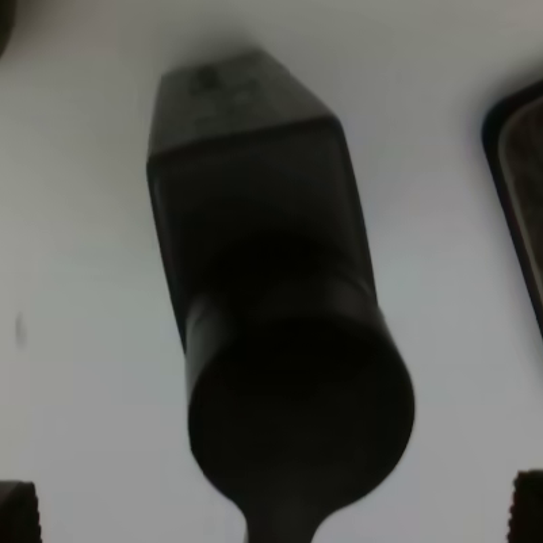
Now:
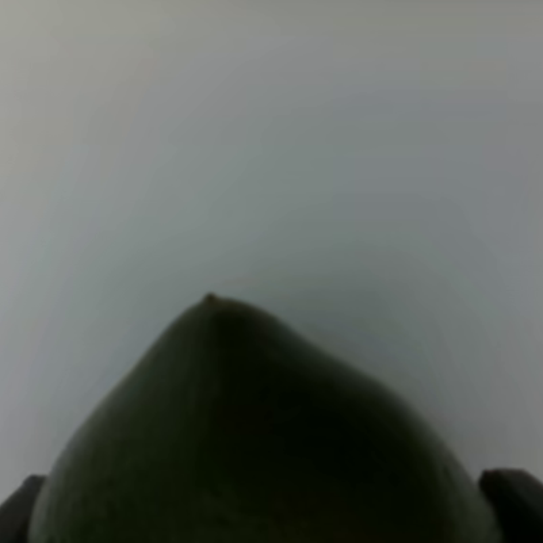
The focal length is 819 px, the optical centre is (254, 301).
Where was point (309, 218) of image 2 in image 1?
out of view
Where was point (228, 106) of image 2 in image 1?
out of view
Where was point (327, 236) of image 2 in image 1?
out of view
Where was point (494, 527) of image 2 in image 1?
on the gripper
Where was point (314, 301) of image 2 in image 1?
out of view
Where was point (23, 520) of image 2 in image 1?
on the gripper
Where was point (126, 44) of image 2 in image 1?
out of view
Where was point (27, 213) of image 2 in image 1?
out of view
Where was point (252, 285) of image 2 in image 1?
out of view
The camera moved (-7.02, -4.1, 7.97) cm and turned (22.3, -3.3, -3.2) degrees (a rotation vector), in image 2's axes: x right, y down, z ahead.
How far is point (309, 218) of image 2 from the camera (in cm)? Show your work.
Same point in image 1: out of view, so can't triangulate
Estimated depth ~ 15.6 cm
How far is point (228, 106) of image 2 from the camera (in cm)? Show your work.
Same point in image 1: out of view, so can't triangulate
Estimated depth ~ 15.4 cm
